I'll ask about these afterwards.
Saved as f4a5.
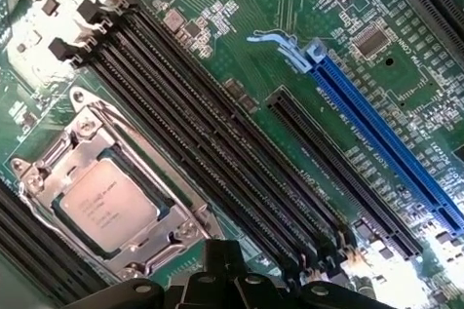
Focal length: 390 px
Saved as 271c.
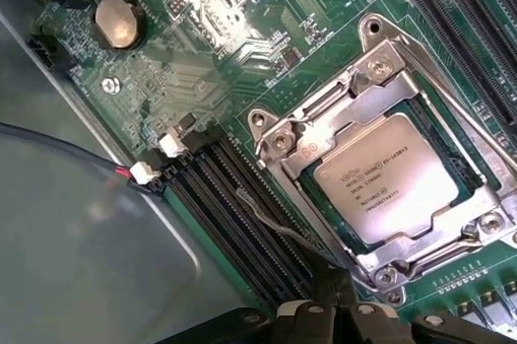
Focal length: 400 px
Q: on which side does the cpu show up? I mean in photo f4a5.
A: left
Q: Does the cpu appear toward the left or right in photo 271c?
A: right
